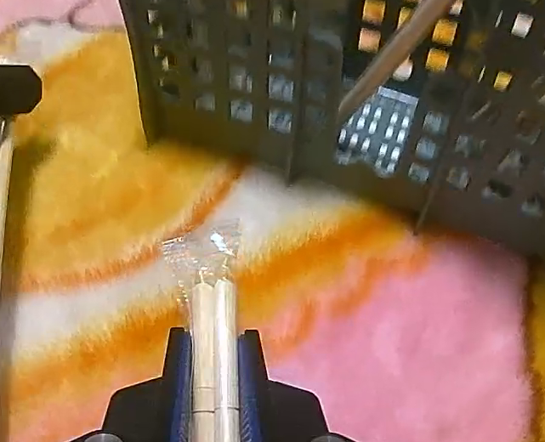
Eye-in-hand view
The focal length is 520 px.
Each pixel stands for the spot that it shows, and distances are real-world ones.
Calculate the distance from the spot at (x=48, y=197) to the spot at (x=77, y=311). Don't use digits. Fifty-two millimetres
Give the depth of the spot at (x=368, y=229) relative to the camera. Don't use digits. One hundred eighty-one millimetres
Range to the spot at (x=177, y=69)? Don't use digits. One hundred seventy-three millimetres
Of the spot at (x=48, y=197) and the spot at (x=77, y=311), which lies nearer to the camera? The spot at (x=77, y=311)
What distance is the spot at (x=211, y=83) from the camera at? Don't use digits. One hundred seventy-three millimetres
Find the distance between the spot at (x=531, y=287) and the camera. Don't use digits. One hundred sixty-eight millimetres
